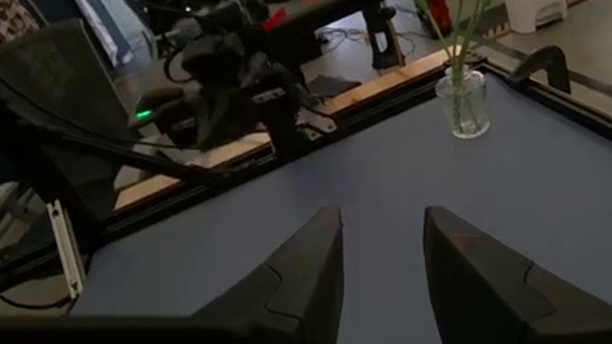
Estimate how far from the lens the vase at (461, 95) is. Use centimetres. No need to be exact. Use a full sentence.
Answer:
From the viewpoint of this photo, the vase at (461, 95) is 63 centimetres away.
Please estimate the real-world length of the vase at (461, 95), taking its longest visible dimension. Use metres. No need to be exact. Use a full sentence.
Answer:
The longest measurement of the vase at (461, 95) is around 0.09 metres.
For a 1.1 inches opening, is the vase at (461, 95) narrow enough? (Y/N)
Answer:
N
